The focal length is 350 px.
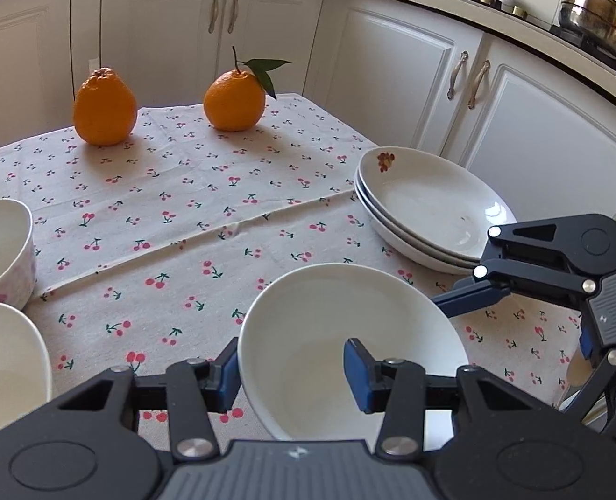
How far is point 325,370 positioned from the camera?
170 millimetres

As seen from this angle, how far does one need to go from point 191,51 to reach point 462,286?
3.520 feet

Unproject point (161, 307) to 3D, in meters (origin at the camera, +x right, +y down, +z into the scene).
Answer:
(-0.100, 0.039, 0.222)

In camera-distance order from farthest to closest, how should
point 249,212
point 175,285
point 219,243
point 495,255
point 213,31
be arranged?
point 213,31 > point 249,212 > point 219,243 > point 175,285 > point 495,255

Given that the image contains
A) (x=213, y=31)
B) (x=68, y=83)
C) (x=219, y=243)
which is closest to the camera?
(x=219, y=243)

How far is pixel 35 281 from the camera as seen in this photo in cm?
20.4

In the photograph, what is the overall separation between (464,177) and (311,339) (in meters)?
0.314

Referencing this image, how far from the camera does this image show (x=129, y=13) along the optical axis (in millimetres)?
708

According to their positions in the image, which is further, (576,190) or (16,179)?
(576,190)

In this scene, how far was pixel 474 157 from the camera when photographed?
2.741 feet

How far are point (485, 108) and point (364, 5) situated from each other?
1.716ft

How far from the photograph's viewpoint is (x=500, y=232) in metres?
0.180

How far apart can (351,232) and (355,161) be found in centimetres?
15.2

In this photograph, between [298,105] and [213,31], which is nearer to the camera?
[298,105]

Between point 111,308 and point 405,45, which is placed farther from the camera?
point 405,45

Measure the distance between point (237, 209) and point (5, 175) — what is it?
289 millimetres

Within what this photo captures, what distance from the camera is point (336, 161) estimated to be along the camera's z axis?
0.425 metres

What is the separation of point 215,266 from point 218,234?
34 mm

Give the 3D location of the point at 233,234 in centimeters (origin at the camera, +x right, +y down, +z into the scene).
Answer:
(-6.2, -1.3, 28.7)

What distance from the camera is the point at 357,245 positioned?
1.031 feet

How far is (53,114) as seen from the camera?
75.5 centimetres

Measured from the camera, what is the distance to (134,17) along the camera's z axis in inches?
28.64

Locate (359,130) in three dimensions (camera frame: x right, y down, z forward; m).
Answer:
(0.178, -0.409, 1.131)
